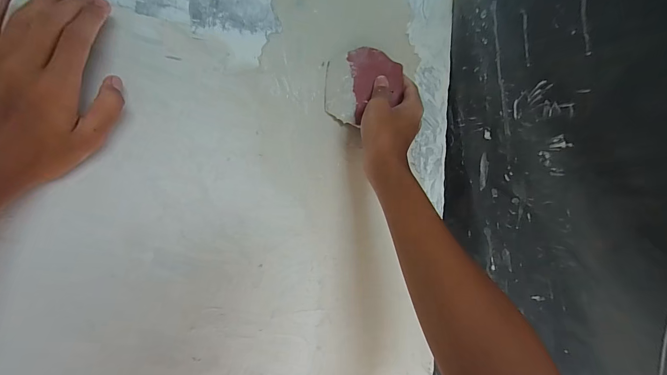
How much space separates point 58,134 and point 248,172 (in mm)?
159

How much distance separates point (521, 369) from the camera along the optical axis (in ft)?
0.669

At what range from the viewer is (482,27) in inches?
16.73

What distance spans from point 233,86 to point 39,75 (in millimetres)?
152

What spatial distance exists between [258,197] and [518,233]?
0.346 meters

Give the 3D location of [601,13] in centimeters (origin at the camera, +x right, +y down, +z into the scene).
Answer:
(26.2, -17.0, 30.0)

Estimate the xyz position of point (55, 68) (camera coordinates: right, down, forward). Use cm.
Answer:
(-20.6, -8.8, 22.8)

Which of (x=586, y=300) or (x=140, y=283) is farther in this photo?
(x=586, y=300)

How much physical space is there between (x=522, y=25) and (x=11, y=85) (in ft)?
1.630

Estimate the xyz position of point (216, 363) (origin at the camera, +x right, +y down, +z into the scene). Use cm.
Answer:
(-12.6, 18.9, 33.0)

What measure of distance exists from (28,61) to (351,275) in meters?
0.369

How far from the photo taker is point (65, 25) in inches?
9.12

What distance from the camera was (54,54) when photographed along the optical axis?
0.227 metres

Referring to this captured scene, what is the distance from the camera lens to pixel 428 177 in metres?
0.457

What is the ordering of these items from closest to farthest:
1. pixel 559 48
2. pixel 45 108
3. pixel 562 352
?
1. pixel 45 108
2. pixel 559 48
3. pixel 562 352

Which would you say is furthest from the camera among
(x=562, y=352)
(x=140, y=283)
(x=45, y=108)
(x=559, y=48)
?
(x=562, y=352)

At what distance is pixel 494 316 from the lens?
0.746 feet

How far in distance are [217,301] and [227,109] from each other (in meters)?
0.206

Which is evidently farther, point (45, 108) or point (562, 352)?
point (562, 352)

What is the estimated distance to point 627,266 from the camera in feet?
1.002

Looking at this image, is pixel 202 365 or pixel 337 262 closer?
pixel 202 365

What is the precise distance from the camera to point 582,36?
0.317 meters

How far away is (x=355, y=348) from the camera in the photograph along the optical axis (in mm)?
410
